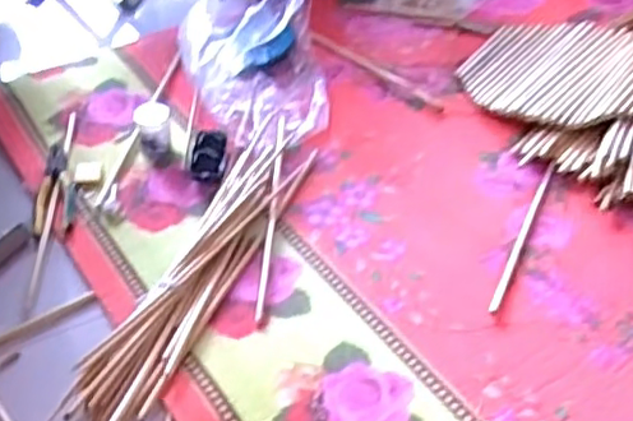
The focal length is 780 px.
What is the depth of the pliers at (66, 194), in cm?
120.3
